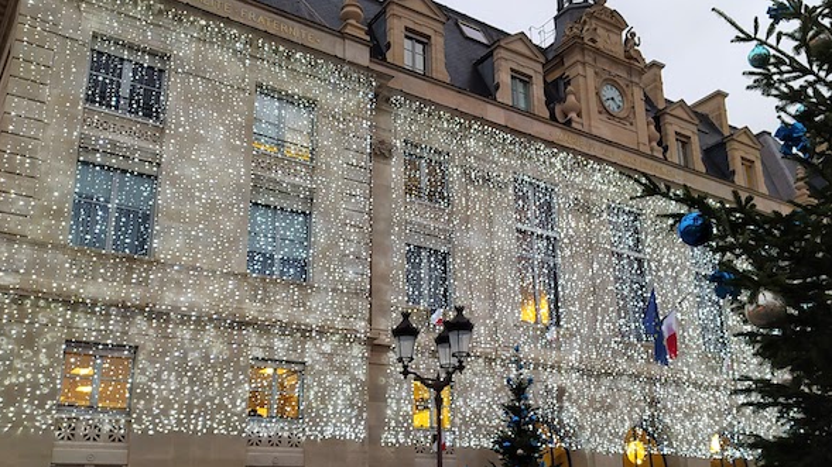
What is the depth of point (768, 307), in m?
5.297
